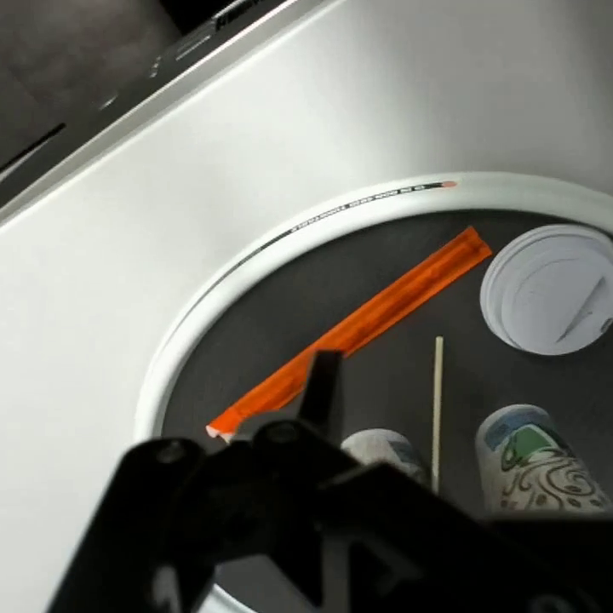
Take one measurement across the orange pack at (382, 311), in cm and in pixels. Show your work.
Real size ~ 22.3 cm
Endpoints: (213, 435), (481, 240)
Size in the image = sqrt((481 - 213)**2 + (435 - 240)**2) = 331 px
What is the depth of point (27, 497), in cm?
46.4
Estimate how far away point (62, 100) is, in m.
1.228
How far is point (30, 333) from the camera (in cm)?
39.7
